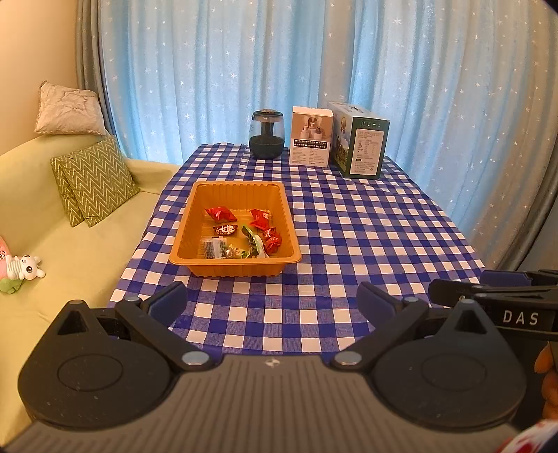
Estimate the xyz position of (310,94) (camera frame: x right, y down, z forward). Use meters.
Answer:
(0.170, -0.559, 1.056)

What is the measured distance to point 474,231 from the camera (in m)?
1.156

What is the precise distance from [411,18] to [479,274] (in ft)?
3.061

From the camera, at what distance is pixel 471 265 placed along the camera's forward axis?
485mm

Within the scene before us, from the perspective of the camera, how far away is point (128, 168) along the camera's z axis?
1.299 meters

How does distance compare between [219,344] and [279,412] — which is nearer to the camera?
[279,412]

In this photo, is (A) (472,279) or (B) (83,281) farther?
(B) (83,281)

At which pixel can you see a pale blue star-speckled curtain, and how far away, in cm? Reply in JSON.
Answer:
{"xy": [243, 70], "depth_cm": 100.5}

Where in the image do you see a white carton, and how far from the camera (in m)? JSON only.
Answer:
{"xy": [310, 140], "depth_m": 0.826}

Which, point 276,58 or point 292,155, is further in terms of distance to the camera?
point 276,58

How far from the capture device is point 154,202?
1.266 meters

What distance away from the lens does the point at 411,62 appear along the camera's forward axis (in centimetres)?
77.3

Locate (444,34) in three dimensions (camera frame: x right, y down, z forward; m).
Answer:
(0.706, -0.760, 0.677)

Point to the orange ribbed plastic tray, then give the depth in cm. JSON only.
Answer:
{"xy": [223, 270], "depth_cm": 43.4}

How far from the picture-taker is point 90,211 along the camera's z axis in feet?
3.485

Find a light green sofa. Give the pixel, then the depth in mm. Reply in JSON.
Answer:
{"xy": [70, 251], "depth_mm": 906}

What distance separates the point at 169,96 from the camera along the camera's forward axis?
3.862 feet

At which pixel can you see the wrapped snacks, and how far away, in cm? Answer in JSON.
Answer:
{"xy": [254, 245], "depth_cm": 49.6}

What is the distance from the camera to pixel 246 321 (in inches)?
15.13

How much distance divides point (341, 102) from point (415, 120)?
1.181 ft

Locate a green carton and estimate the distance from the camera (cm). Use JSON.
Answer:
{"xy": [362, 146], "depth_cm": 74.7}

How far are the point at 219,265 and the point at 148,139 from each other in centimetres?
127.2

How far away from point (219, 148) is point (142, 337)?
38.25 inches
